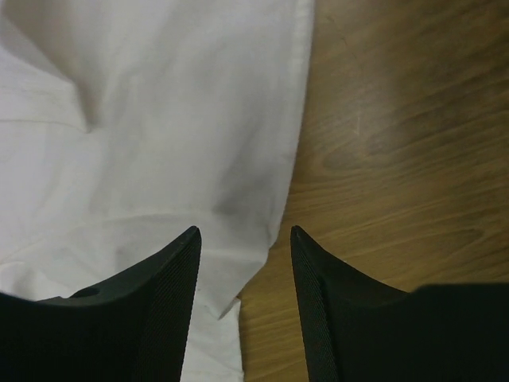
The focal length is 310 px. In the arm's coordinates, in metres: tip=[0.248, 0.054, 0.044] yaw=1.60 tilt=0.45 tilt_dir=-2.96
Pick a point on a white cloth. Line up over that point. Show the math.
White cloth: at (151, 113)
Where the gripper would land: (250, 201)
Error right in the image ≈ -0.051 m
Error up in the image ≈ 0.050 m
Image right, in the arm's axes = (cos(yaw), sin(yaw)) = (cos(1.60), sin(1.60)) = (-0.029, 1.000)
Image up, in the arm's axes = (-sin(yaw), cos(yaw)) = (-1.000, -0.029)
Move = error right × image right + error up × image up = -0.051 × (-0.029, 1.000) + 0.050 × (-1.000, -0.029) = (-0.049, -0.052) m
New position = tip + move = (0.248, 0.054) + (-0.049, -0.052) = (0.199, 0.002) m
Distance to move = √((-0.049)² + (-0.052)²) = 0.071 m
Lined up already (within 0.02 m)? 0.071 ≥ 0.02, so no
